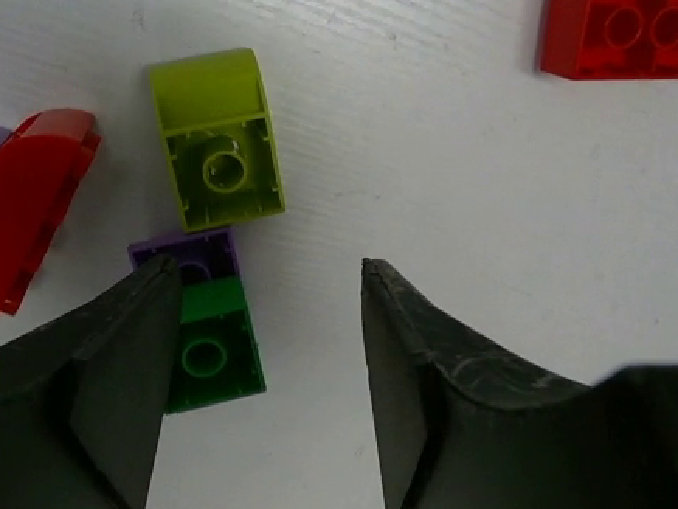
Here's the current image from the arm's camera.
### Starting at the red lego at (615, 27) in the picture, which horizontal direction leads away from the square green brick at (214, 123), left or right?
Right.

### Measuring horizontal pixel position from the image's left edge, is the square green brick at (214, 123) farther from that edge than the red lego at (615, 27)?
No.

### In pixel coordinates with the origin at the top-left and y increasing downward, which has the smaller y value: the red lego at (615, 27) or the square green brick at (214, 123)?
The red lego.

